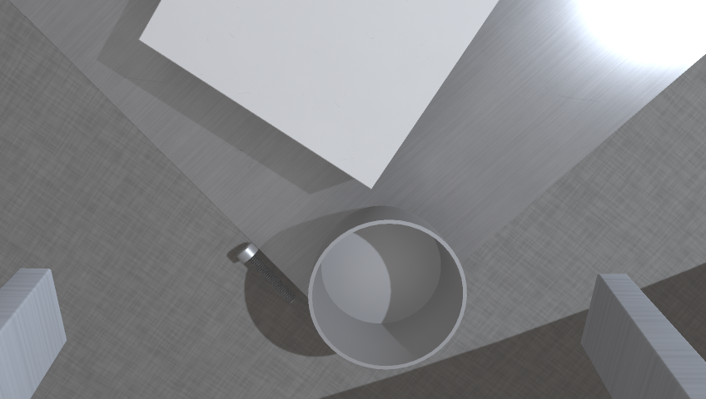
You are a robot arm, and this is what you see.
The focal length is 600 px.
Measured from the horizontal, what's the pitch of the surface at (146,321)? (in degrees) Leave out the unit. 0
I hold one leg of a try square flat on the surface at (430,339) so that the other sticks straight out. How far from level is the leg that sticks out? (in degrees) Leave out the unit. 2
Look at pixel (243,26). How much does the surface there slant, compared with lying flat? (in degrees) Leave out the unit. 0
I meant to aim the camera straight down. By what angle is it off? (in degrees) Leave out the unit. 13
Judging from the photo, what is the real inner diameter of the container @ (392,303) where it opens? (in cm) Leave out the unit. 10
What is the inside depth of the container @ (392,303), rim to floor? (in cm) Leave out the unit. 6
